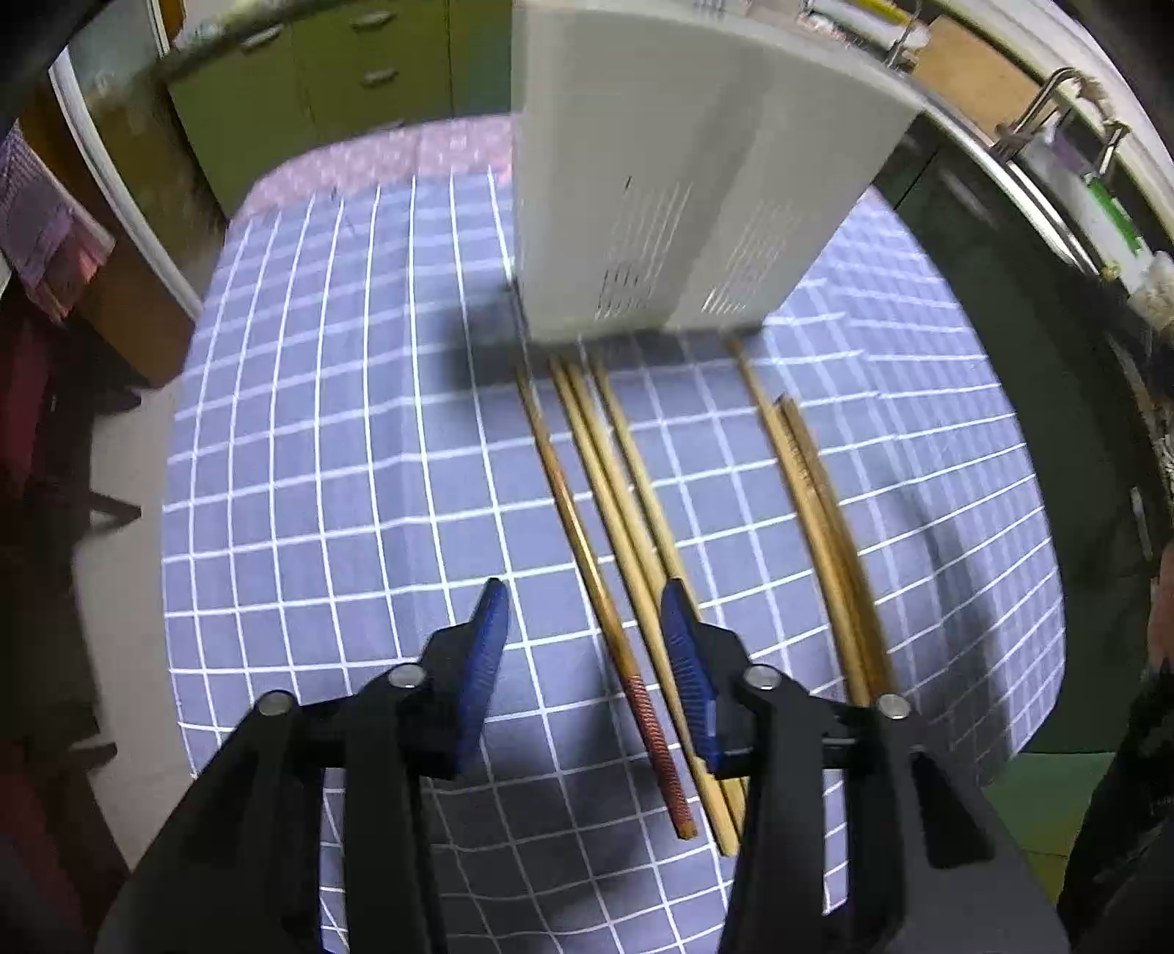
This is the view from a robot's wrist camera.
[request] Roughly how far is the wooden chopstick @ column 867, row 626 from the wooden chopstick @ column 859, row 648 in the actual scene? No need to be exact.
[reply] About 1 cm.
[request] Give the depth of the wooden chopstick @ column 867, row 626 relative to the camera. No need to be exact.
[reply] About 18 cm.
